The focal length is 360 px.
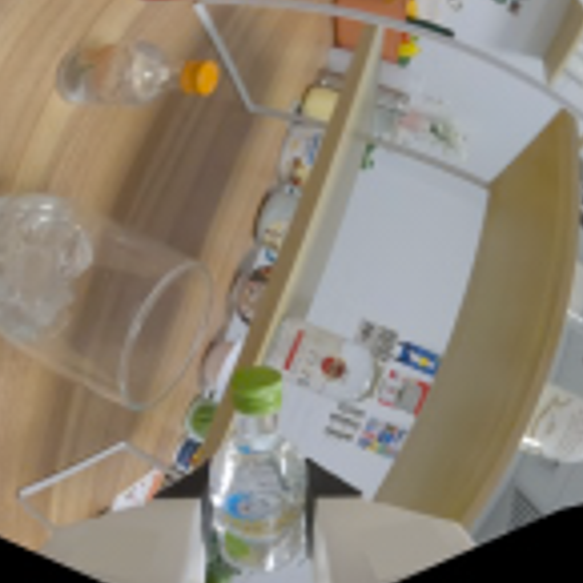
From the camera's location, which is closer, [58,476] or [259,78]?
[58,476]

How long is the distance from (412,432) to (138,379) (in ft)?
1.020

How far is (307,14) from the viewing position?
1.475 ft

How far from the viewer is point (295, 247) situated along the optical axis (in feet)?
0.614

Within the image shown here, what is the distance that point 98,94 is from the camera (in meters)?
0.145

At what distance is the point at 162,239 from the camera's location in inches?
13.37

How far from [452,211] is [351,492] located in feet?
7.075

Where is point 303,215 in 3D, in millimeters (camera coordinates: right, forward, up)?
(7, 188, 41)

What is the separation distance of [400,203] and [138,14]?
1993 millimetres

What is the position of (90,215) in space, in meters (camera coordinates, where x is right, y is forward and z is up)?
(-0.081, 0.124, 0.032)

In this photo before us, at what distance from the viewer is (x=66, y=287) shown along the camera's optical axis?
10.0 centimetres

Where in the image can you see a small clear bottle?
[255,496]

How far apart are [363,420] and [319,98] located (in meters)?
1.785

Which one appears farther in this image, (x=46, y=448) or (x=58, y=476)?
(x=58, y=476)

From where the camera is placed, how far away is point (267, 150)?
1.748 feet

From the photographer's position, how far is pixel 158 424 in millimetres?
508

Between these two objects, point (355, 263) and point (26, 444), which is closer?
point (26, 444)

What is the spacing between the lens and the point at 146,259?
0.110 meters
